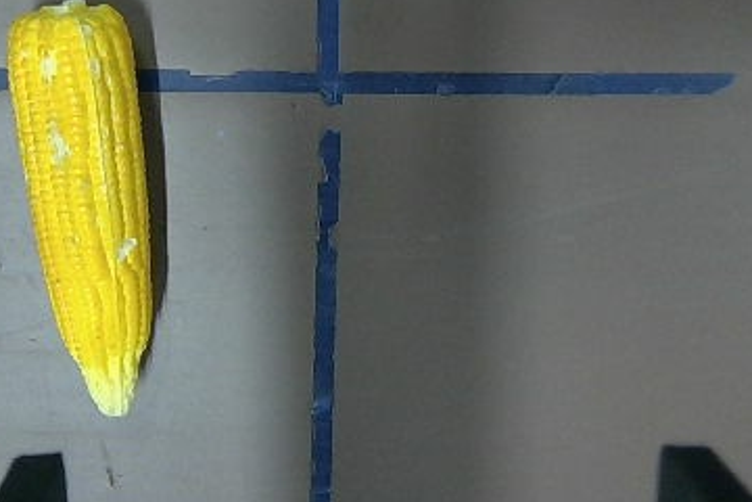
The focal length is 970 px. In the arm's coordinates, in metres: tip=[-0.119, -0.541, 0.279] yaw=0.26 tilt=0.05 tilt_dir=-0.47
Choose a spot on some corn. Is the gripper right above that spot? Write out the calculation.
Corn: pixel (72, 59)
Going straight down, the gripper lands at: (286, 159)
Gap right in the picture ≈ -0.085 m
Gap up in the picture ≈ 0.051 m
Picture right, in the arm's axes = (cos(yaw), sin(yaw)) = (cos(0.26), sin(0.26)) = (0.966, 0.257)
Picture up, in the arm's axes = (-sin(yaw), cos(yaw)) = (-0.257, 0.966)
Move = gap right × picture right + gap up × picture up = -0.085 × (0.966, 0.257) + 0.051 × (-0.257, 0.966) = (-0.095, 0.027) m
Target = tip + move = (-0.119, -0.541) + (-0.095, 0.027) = (-0.214, -0.514) m
Length of the move = √((-0.095)² + 0.027²) = 0.099 m
Lined up (within 0.02 m)? 0.099 ≥ 0.02, so no
